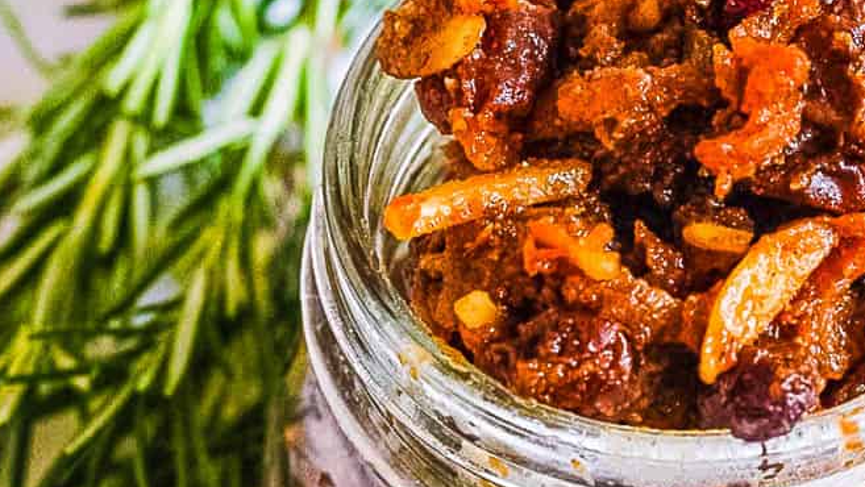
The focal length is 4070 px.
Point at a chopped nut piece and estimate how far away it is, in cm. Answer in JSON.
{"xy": [483, 196], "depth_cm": 33.8}
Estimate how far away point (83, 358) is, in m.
0.404
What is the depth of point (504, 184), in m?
0.339
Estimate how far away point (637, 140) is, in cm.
33.9
